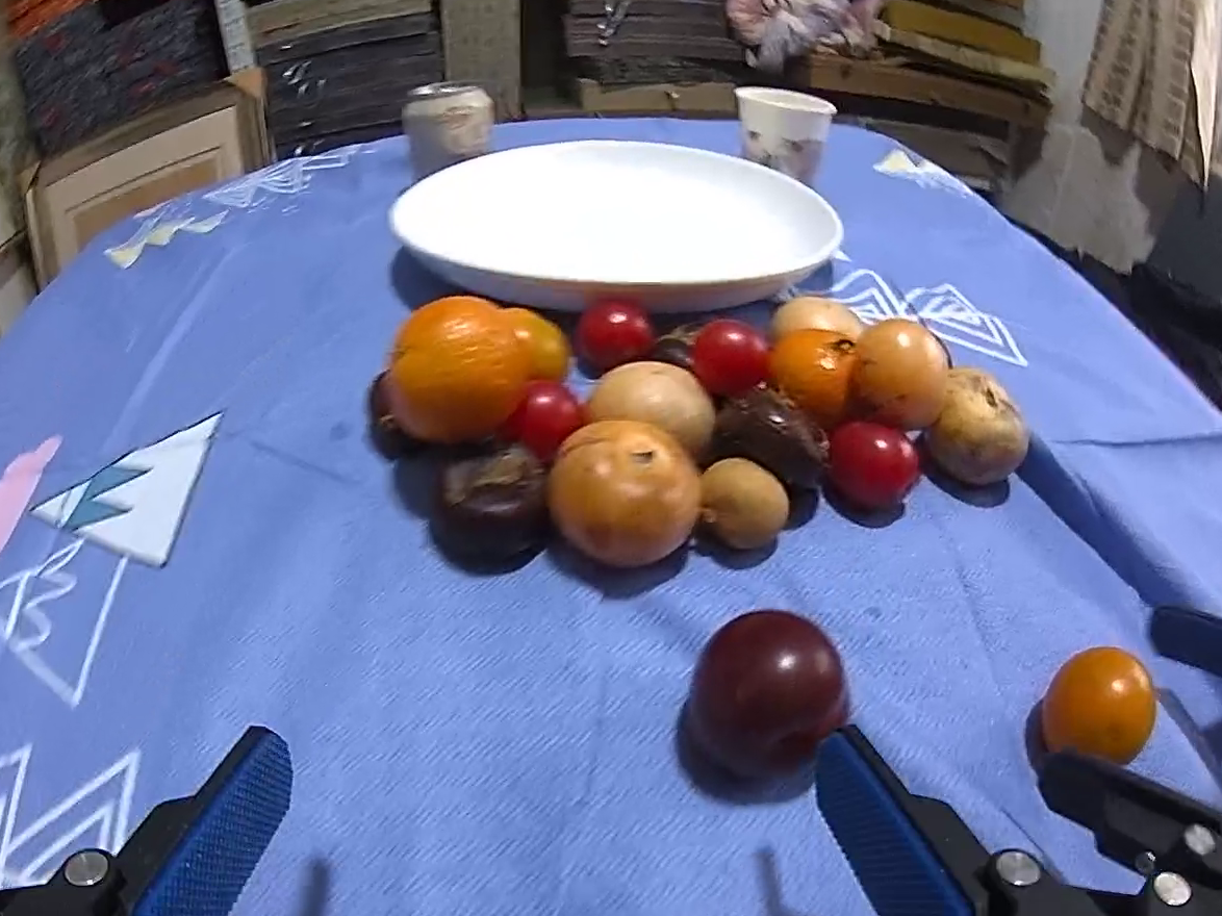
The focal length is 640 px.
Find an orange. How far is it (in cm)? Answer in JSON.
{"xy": [459, 360], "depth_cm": 19.2}
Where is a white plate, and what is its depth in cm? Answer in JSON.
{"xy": [563, 224], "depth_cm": 35.5}
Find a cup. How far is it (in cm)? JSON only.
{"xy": [783, 126], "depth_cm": 34.5}
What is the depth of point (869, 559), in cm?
19.1
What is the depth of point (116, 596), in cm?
19.8
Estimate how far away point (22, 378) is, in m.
0.318
